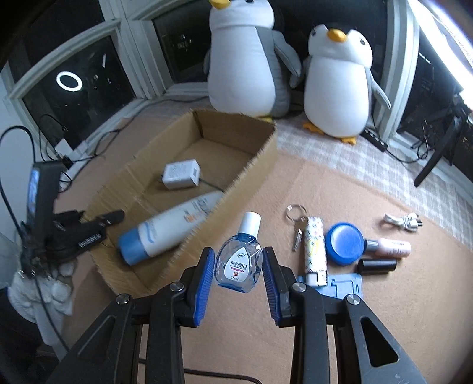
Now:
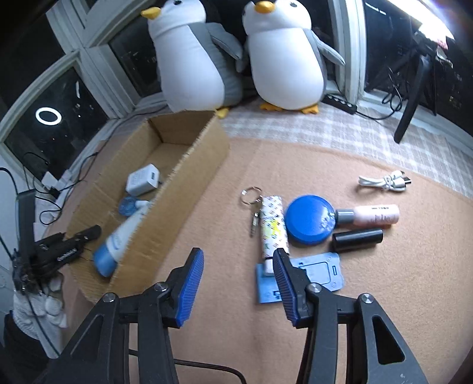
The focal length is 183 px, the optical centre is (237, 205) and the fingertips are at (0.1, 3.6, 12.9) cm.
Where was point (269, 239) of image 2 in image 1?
[312, 256]
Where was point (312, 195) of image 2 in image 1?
[348, 224]
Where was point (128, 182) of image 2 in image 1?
[166, 172]
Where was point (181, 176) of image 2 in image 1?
[243, 185]
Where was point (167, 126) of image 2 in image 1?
[212, 123]
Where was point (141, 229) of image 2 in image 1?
[199, 231]
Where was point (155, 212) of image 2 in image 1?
[215, 216]
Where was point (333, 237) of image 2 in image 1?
[360, 261]
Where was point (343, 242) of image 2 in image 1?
[366, 267]
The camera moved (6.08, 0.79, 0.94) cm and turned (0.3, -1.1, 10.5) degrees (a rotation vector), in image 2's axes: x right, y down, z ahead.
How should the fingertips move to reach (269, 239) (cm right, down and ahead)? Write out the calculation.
In image 1: (312, 256)
Lens distortion: too large to triangulate
Depth by eye ≈ 16.0 cm
Right of the camera = (x − centre x) × depth ÷ focal length = (269 − 237) × 16.0 ÷ 183 = 2.8 cm
Down from the camera = (y − centre y) × depth ÷ focal length = (239 − 205) × 16.0 ÷ 183 = 3.0 cm
From the fingertips = (right, down, depth) − fingertips = (2.8, 3.0, 16.0) − (0.1, 3.6, 12.9) = (2.7, -0.6, 3.1) cm
If I closed now, would that point be between the fingertips? no
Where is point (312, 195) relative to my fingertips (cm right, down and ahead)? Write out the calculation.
In image 1: (348, 224)
Lens distortion: too large to triangulate
Depth by eye ≈ 17.3 cm
Right of the camera ≈ 7.5 cm
Down from the camera ≈ -0.9 cm
From the fingertips = (right, down, depth) − fingertips = (7.5, -0.9, 17.3) − (0.1, 3.6, 12.9) = (7.4, -4.5, 4.4) cm
If I closed now, would that point be between the fingertips? no
